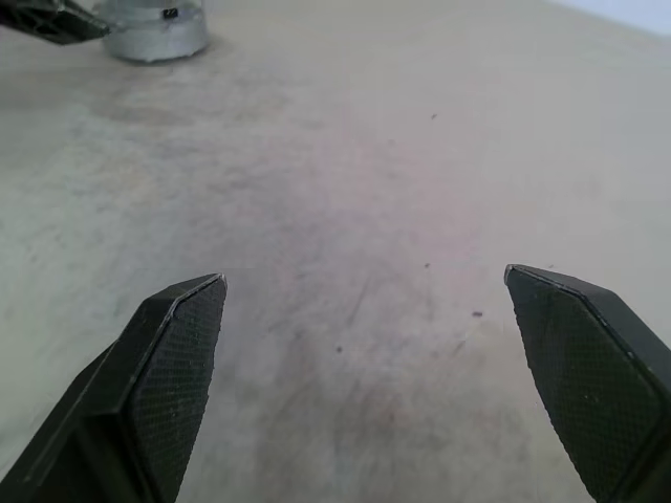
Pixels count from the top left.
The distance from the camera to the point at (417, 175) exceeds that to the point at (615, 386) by 18 cm.
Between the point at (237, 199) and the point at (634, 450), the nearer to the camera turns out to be the point at (634, 450).
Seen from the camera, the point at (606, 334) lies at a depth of 7 cm.
